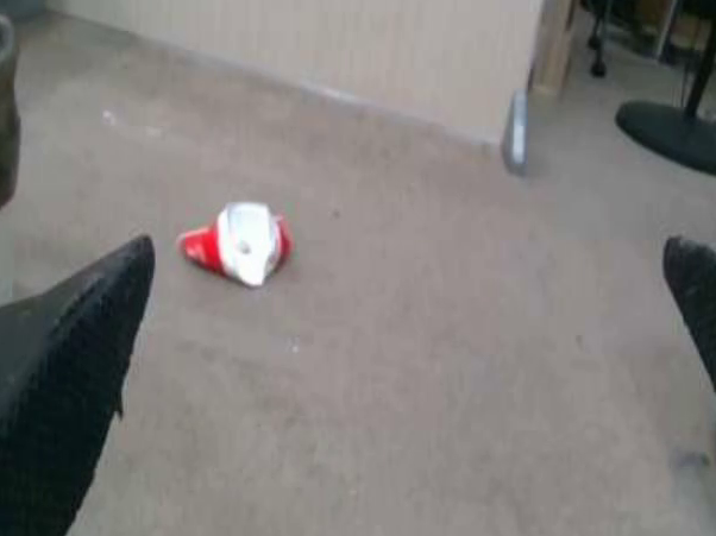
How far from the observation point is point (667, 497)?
673 millimetres

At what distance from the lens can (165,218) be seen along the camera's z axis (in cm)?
90.7

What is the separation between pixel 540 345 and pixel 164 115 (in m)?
0.81

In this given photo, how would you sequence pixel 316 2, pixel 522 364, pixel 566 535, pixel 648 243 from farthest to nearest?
pixel 316 2
pixel 648 243
pixel 522 364
pixel 566 535

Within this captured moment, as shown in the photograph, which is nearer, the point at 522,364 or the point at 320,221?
the point at 522,364

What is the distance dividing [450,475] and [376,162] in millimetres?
687

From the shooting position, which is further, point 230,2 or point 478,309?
point 230,2

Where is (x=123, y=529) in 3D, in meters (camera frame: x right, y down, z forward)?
(-0.207, 0.172, 0.511)

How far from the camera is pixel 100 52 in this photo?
1.37 metres

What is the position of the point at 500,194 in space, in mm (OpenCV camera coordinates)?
(302, -119, 1240)

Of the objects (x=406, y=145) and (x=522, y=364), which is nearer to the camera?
(x=522, y=364)

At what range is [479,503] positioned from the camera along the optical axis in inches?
24.06

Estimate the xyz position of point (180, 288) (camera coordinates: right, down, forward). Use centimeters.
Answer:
(-24.2, 2.0, 78.8)

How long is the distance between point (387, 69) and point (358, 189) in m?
0.47

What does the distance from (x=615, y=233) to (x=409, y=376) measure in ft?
2.22

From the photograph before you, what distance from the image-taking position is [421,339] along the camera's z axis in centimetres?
80.6

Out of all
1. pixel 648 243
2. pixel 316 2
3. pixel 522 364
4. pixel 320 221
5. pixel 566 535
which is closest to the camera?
pixel 566 535

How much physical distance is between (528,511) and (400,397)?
176 mm

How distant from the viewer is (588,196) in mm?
1338

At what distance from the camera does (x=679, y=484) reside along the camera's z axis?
2.275ft

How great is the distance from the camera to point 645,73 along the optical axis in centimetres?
266.7

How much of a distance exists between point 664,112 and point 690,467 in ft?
5.04

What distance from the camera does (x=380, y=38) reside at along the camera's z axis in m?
1.46
